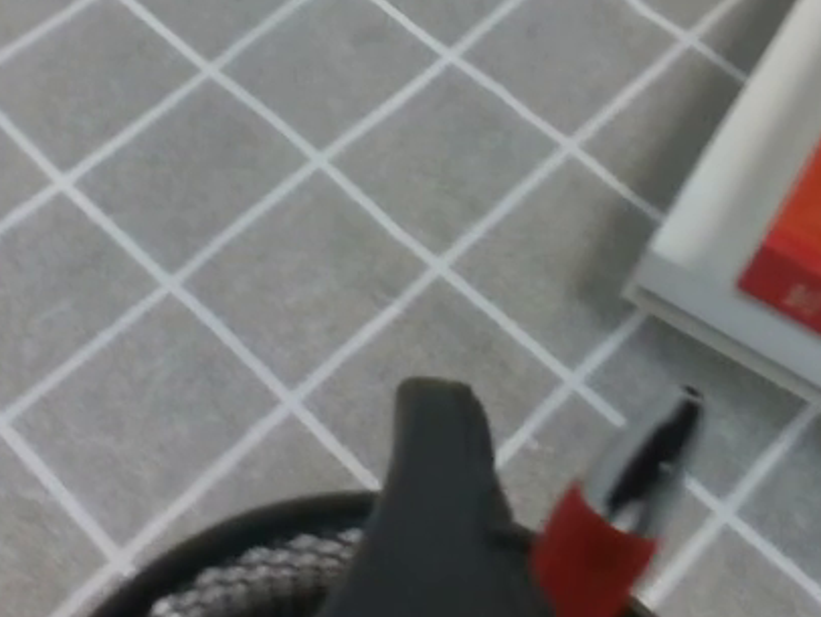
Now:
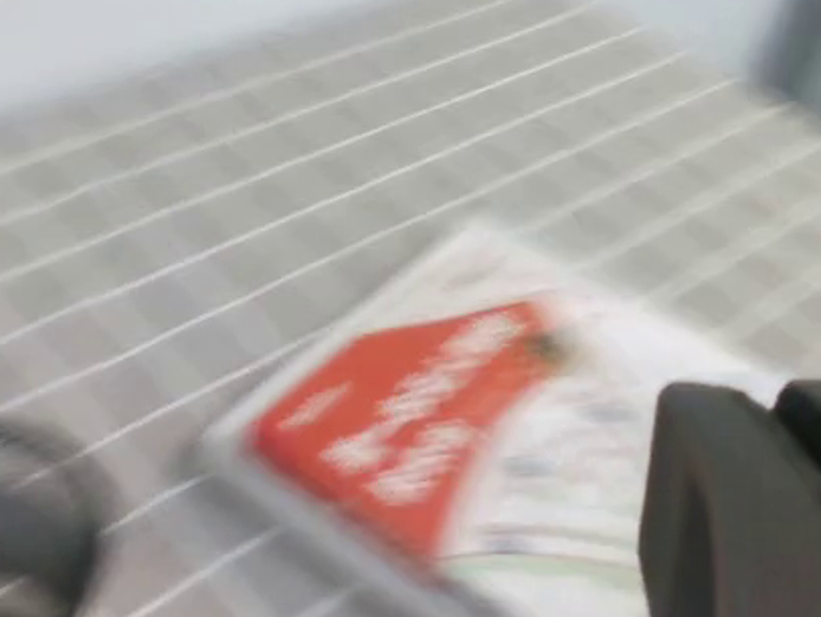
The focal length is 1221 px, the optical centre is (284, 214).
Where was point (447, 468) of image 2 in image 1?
out of view
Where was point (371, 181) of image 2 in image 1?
out of view
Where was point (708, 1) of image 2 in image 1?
out of view
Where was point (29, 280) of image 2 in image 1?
out of view
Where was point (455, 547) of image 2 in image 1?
out of view
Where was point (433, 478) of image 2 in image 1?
out of view
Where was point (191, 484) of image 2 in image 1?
[630, 329]
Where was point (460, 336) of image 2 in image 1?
out of view
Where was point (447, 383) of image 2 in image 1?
out of view
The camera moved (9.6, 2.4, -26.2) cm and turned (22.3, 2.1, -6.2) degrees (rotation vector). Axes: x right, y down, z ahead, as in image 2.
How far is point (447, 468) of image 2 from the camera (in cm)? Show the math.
Same point in image 1: out of view, so can't triangulate
Depth ≈ 48.4 cm
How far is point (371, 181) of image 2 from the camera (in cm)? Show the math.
Same point in image 1: out of view, so can't triangulate
Depth ≈ 69.5 cm
